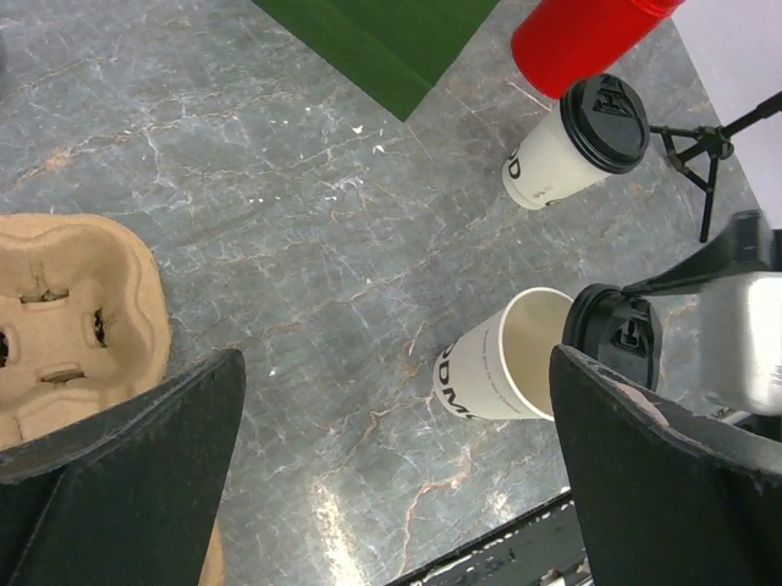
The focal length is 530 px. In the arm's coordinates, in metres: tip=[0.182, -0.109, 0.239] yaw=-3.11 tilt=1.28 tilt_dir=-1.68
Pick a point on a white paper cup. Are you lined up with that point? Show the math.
White paper cup: at (491, 366)
Spot straight below the gripper: (247, 438)
Error right in the picture ≈ 0.131 m
Error up in the picture ≈ 0.040 m
Picture right, in the arm's axes = (cos(yaw), sin(yaw)) = (cos(-3.11), sin(-3.11)) = (-1.000, -0.032)
Picture up, in the arm's axes = (-sin(yaw), cos(yaw)) = (0.032, -1.000)
Move = error right × picture right + error up × picture up = 0.131 × (-1.000, -0.032) + 0.040 × (0.032, -1.000) = (-0.130, -0.044) m
Goal = tip + move = (0.182, -0.109) + (-0.130, -0.044) = (0.052, -0.153) m
Distance to move = √((-0.130)² + (-0.044)²) = 0.137 m
Lined up (within 0.02 m)? 0.137 ≥ 0.02, so no
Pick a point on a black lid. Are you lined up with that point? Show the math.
Black lid: at (600, 104)
Spot straight below the gripper: (247, 438)
Error right in the picture ≈ 0.242 m
Error up in the picture ≈ 0.267 m
Picture right, in the arm's axes = (cos(yaw), sin(yaw)) = (cos(-3.11), sin(-3.11)) = (-1.000, -0.032)
Picture up, in the arm's axes = (-sin(yaw), cos(yaw)) = (0.032, -1.000)
Move = error right × picture right + error up × picture up = 0.242 × (-1.000, -0.032) + 0.267 × (0.032, -1.000) = (-0.233, -0.275) m
Goal = tip + move = (0.182, -0.109) + (-0.233, -0.275) = (-0.051, -0.384) m
Distance to move = √((-0.233)² + (-0.275)²) = 0.360 m
Lined up (within 0.02 m)? 0.360 ≥ 0.02, so no
